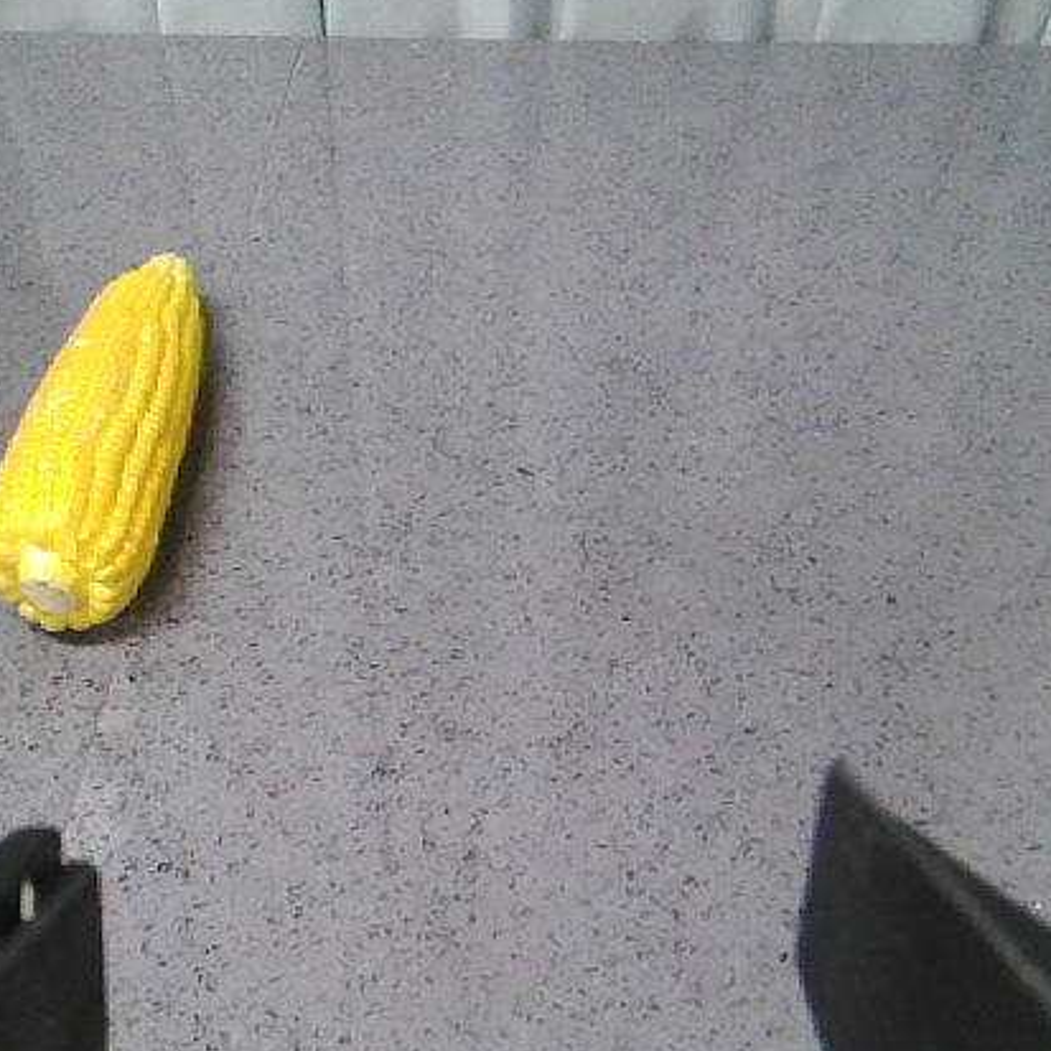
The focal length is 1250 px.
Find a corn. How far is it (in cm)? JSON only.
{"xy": [80, 497], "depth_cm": 36.6}
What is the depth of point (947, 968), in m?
0.09
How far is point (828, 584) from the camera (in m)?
0.40
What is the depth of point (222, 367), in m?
0.49
